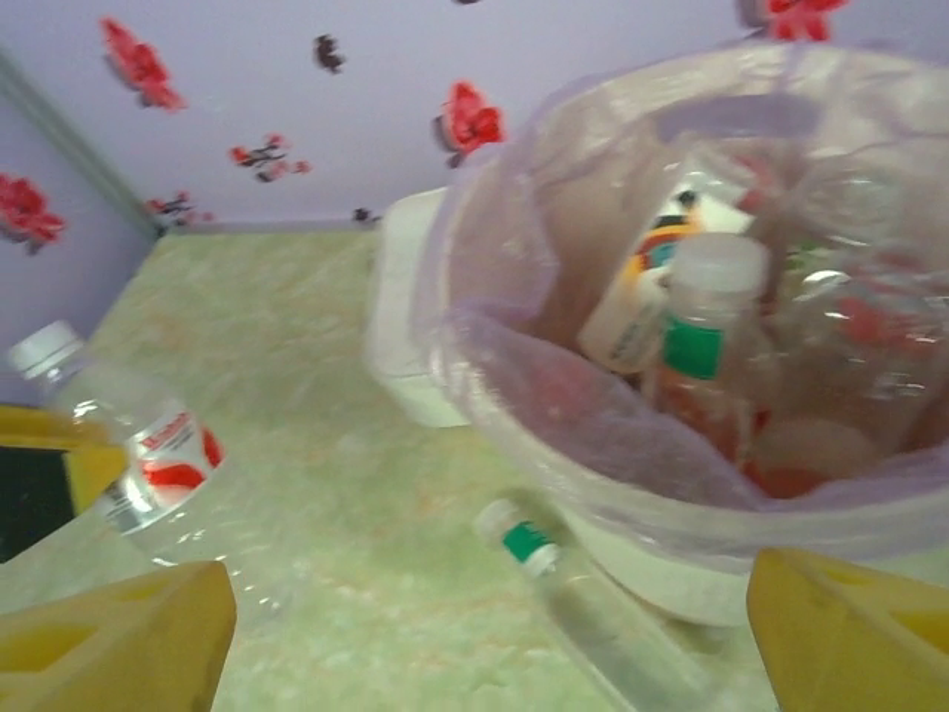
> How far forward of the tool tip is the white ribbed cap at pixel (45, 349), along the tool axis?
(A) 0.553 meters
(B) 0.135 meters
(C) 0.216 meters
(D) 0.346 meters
C
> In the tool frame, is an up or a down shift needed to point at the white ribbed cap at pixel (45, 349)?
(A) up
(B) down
B
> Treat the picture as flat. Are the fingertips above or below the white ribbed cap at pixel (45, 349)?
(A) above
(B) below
B
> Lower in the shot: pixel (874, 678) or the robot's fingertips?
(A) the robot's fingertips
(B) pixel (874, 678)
B
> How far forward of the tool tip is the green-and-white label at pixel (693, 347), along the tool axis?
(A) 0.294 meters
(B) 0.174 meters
B
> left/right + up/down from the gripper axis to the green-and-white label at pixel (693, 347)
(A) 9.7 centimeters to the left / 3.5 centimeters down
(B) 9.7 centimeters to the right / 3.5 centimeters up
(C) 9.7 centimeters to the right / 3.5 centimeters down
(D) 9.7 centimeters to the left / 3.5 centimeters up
C
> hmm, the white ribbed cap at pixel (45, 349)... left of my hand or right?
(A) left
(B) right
A
